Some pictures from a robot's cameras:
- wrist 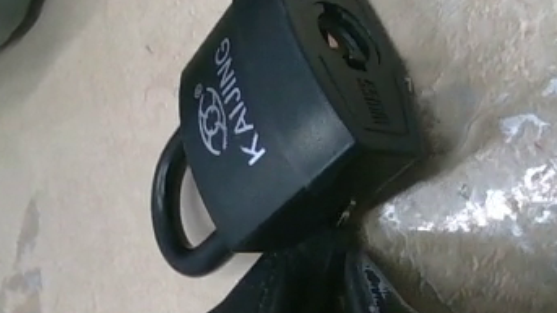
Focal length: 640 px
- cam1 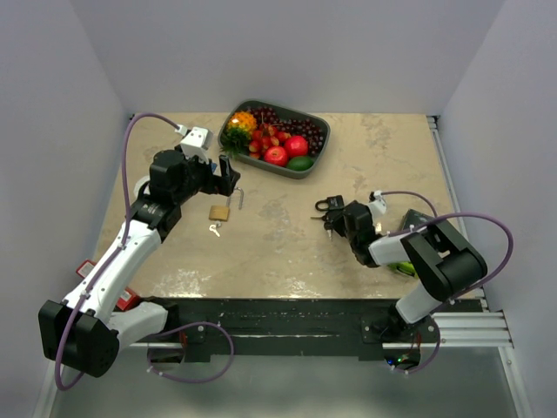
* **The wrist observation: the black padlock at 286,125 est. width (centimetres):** 5
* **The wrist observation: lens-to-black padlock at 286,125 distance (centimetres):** 12
